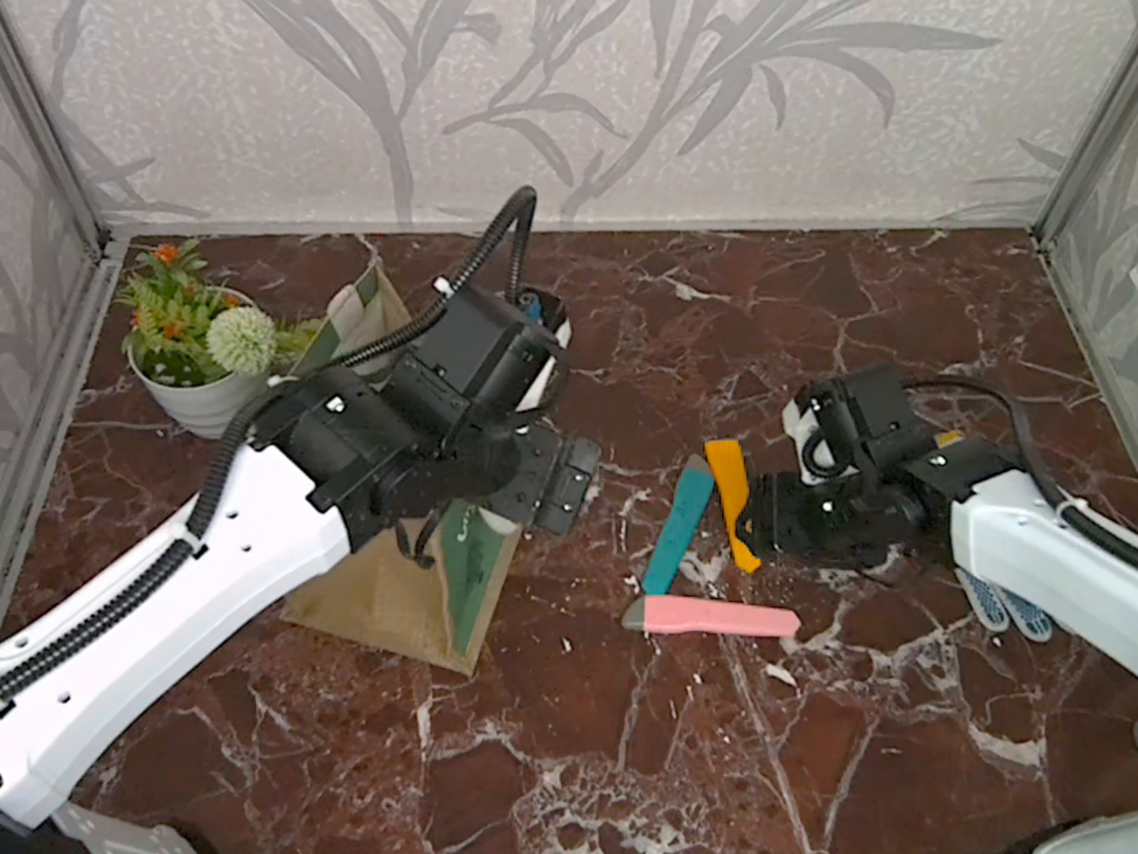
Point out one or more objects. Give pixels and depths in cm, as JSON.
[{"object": "pink utility knife lying crosswise", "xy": [647, 612], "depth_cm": 91.2}]
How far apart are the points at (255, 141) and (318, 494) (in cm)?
78.2
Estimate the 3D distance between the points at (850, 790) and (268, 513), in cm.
60.0
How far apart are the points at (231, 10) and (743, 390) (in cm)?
67.1
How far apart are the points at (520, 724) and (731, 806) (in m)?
0.18
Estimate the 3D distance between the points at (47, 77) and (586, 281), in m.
0.64
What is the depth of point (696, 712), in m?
0.86
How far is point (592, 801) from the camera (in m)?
0.82
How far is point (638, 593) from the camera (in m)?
0.93
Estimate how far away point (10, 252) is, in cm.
110.6
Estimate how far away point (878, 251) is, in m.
1.22
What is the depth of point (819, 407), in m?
0.74
